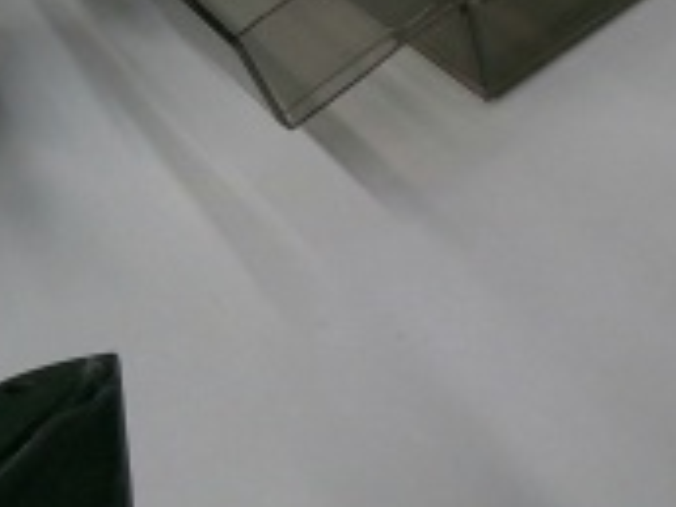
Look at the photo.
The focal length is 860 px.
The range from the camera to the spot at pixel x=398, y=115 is 28 centimeters.
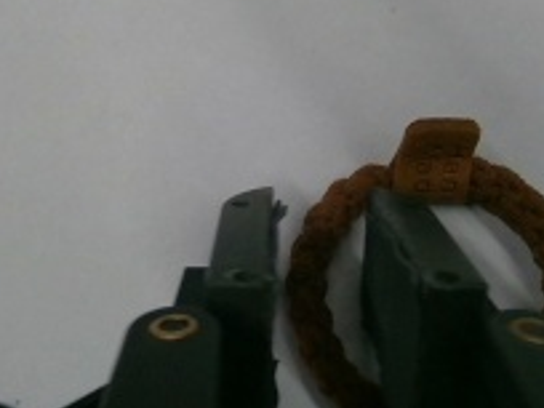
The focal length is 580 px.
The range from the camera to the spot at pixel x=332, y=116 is 12 centimeters.
